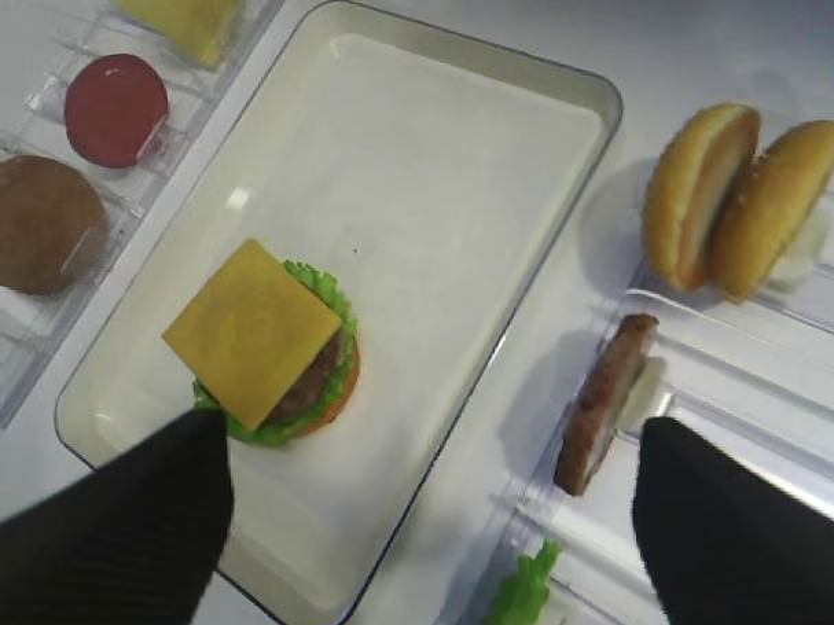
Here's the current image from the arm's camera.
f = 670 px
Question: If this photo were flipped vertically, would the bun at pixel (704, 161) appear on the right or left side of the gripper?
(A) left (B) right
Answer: B

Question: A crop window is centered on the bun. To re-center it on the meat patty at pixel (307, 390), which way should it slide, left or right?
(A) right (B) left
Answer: B

